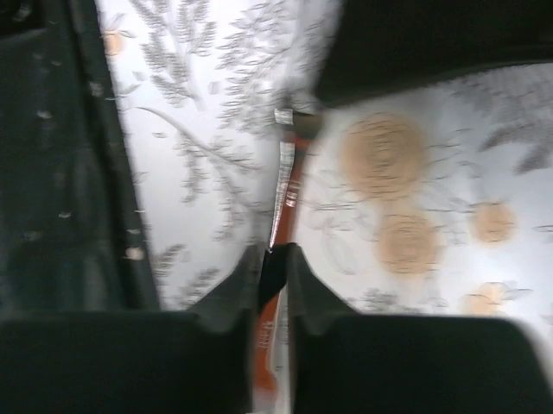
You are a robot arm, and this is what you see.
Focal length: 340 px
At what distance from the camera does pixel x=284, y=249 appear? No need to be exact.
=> 0.14 m
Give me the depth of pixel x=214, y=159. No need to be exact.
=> 0.16 m
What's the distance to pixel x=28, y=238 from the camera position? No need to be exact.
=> 0.16 m
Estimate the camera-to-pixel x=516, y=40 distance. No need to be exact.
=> 0.08 m
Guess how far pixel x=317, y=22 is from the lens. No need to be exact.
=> 0.16 m
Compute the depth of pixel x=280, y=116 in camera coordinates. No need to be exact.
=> 0.16 m
